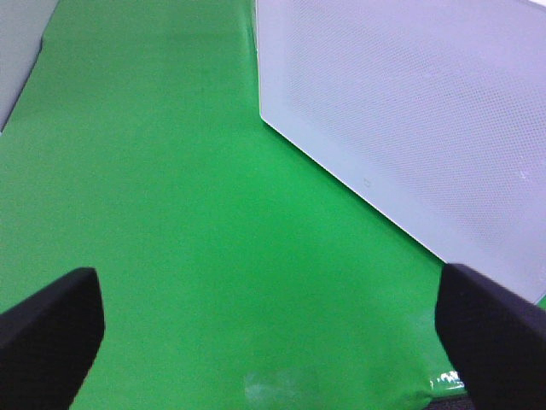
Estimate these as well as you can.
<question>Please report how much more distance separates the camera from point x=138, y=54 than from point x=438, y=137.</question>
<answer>approximately 320 millimeters</answer>
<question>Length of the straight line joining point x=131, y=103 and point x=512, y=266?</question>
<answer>approximately 485 millimeters</answer>
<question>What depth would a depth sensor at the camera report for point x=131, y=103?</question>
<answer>approximately 578 millimeters</answer>
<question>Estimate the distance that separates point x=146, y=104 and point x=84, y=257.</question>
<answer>approximately 237 millimeters</answer>
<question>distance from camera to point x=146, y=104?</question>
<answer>approximately 577 millimeters</answer>
